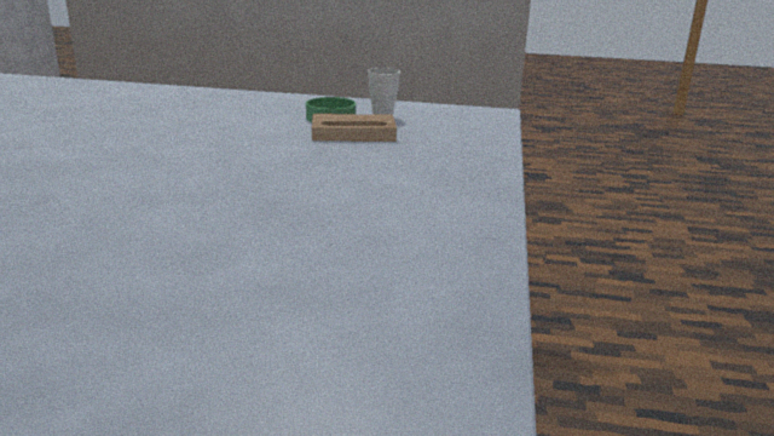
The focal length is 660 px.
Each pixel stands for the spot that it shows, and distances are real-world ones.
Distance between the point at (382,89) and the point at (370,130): 10.2 cm
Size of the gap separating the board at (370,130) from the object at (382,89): 3.3 cm
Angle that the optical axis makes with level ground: 24°
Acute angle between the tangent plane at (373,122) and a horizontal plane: 1°
